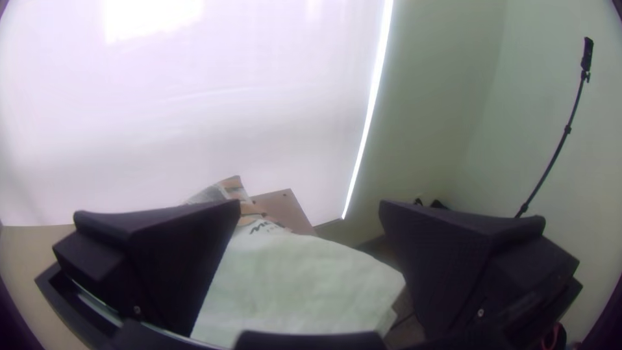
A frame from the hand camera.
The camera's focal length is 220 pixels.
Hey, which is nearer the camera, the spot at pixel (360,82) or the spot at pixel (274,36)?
spot at pixel (274,36)
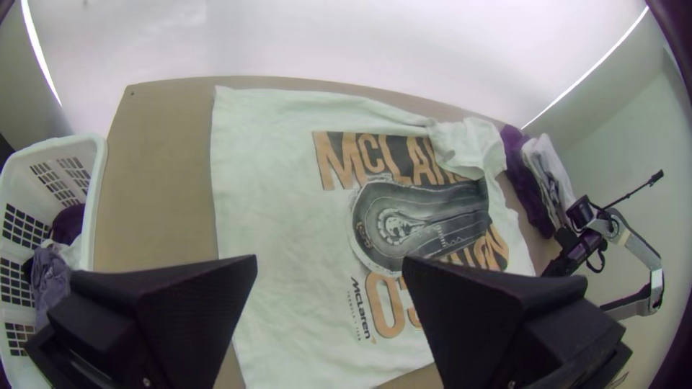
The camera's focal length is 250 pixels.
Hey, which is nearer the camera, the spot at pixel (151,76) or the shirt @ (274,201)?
shirt @ (274,201)
